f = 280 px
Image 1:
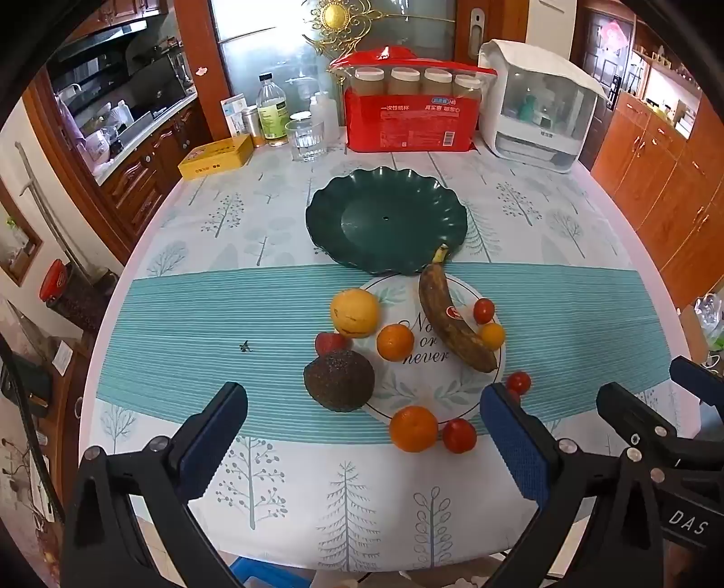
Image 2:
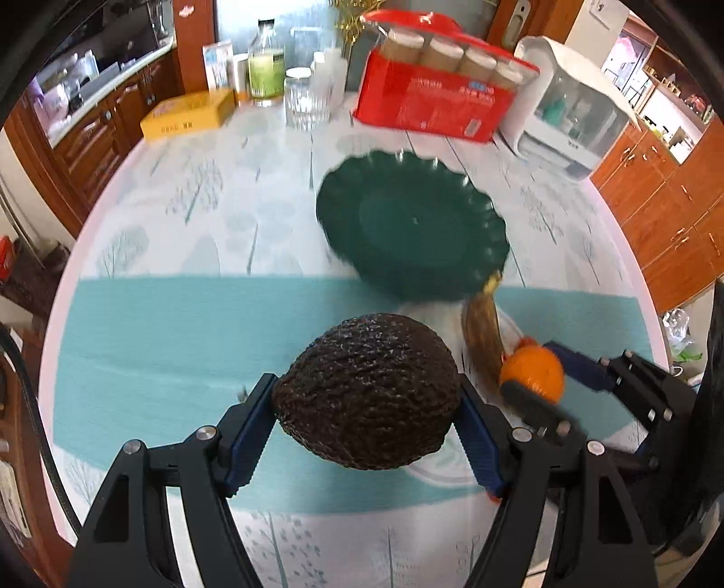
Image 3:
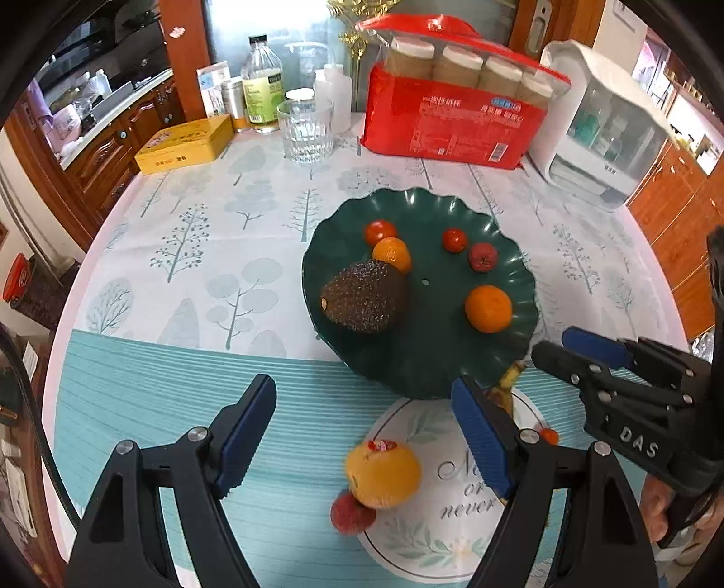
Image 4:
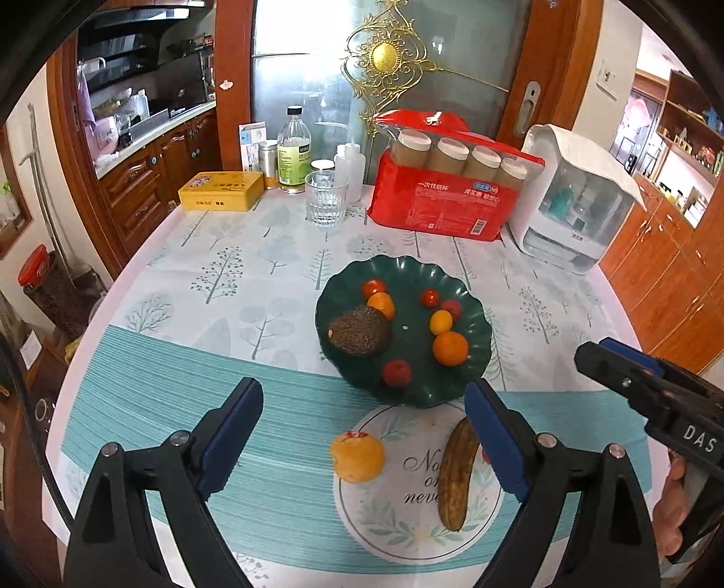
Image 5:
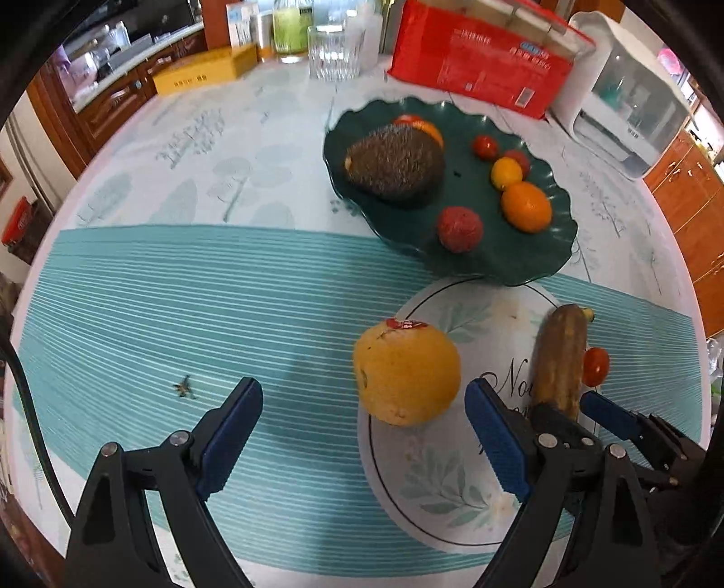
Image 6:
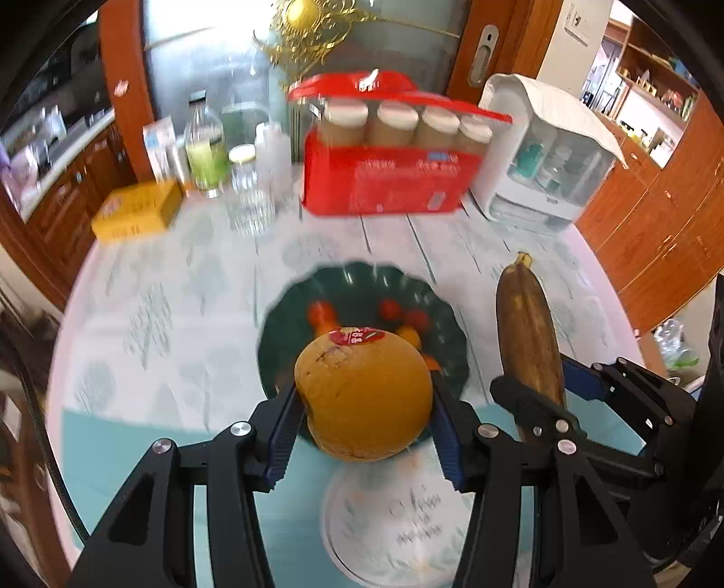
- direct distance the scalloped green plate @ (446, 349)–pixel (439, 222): 24.9 centimetres
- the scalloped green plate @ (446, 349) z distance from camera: 32.5 centimetres
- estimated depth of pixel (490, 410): 30.6 centimetres
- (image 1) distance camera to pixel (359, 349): 30.9 centimetres
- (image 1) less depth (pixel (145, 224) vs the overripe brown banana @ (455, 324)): The overripe brown banana @ (455, 324)
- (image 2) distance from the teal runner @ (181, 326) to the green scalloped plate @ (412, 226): 28.0 centimetres
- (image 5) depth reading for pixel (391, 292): 18.0 centimetres
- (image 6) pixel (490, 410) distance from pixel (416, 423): 27.4 centimetres
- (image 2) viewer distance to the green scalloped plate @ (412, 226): 32.0 centimetres
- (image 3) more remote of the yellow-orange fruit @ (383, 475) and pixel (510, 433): The yellow-orange fruit @ (383, 475)
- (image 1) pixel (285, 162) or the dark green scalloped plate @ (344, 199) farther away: Pixel (285, 162)
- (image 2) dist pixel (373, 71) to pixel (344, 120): 12.3 centimetres
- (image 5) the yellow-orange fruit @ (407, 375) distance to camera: 11.4 centimetres
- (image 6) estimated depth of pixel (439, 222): 46.7 centimetres
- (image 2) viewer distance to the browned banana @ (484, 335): 24.3 centimetres
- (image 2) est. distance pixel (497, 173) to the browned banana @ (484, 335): 34.9 centimetres
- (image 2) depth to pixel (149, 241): 27.1 centimetres
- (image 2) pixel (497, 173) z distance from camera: 42.1 centimetres
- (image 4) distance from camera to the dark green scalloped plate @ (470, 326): 37.8 centimetres
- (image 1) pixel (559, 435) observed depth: 23.5 centimetres
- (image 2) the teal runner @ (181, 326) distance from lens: 23.8 centimetres
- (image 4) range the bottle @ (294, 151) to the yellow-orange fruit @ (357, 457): 54.5 centimetres
